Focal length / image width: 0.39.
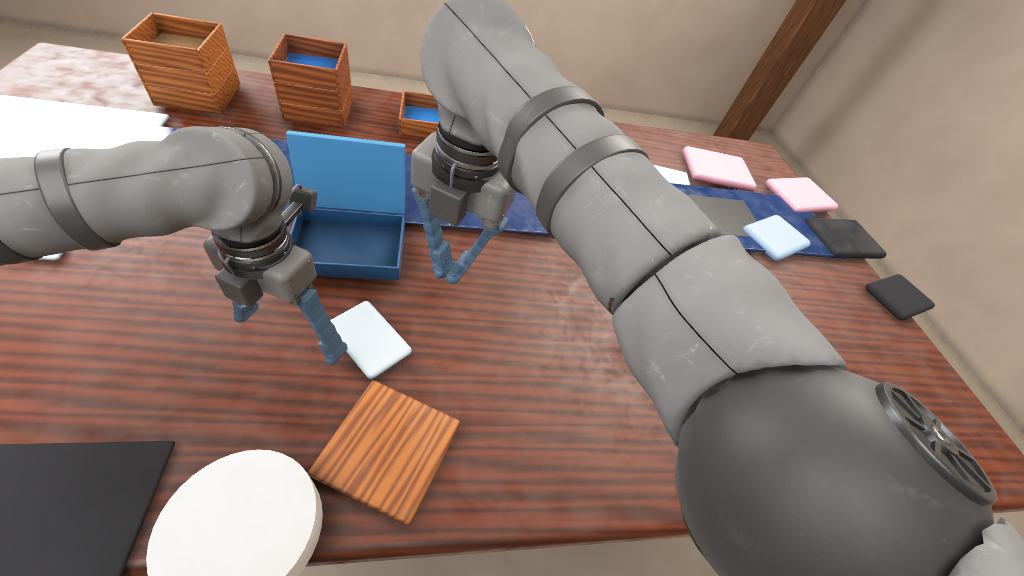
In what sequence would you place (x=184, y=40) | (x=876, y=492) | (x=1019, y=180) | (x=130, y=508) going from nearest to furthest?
(x=876, y=492) → (x=130, y=508) → (x=184, y=40) → (x=1019, y=180)

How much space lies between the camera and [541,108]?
25.1 centimetres

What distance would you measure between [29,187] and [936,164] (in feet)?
10.235

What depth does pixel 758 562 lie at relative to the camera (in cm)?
13.7

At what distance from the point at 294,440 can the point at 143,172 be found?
0.354 meters

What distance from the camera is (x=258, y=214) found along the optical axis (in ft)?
1.193

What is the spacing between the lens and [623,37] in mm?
2535

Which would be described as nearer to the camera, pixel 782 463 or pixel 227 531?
pixel 782 463

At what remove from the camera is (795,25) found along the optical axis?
214.5cm

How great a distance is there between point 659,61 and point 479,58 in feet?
9.426

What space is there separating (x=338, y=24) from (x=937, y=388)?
2900mm

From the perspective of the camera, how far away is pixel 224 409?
21.19 inches

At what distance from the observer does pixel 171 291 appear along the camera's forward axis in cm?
62.6

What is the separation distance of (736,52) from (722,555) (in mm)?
3270

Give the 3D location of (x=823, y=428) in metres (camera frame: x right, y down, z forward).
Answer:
(0.102, 0.046, 0.137)

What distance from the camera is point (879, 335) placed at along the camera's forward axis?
0.863 m

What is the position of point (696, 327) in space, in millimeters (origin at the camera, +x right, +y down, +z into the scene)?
(80, 17, 180)

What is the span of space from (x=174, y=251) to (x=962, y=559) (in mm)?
876

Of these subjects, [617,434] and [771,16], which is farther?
[771,16]

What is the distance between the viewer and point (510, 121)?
0.261 metres

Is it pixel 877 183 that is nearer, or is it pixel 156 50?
pixel 156 50

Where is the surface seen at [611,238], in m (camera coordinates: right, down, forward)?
(0.052, -0.026, 0.219)

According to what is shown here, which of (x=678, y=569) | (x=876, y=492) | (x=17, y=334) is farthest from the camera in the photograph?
(x=678, y=569)
